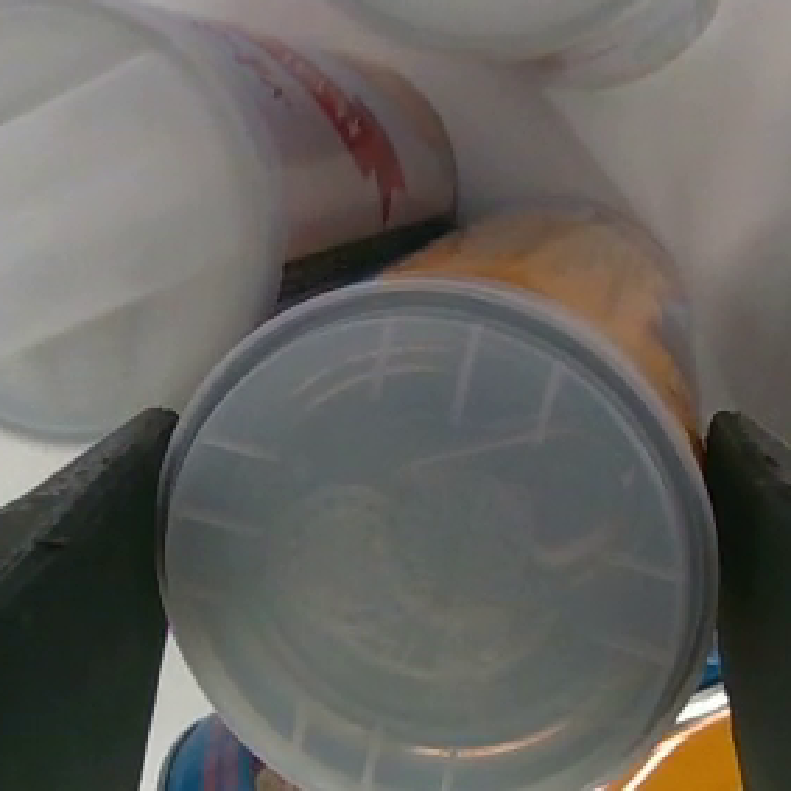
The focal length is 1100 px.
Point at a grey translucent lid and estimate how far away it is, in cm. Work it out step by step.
Position in the image: (440, 546)
Edges: (172, 618), (704, 486)
Apparent span = sqrt((704 - 172)**2 + (618 - 486)**2) = 548 px
Physical span ~ 6.4 cm
Depth = focal length * physical span / apparent span = 1100 * 6.4 / 548 = 12.8 cm
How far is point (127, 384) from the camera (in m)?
0.153
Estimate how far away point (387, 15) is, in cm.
13.8
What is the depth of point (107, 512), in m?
0.110
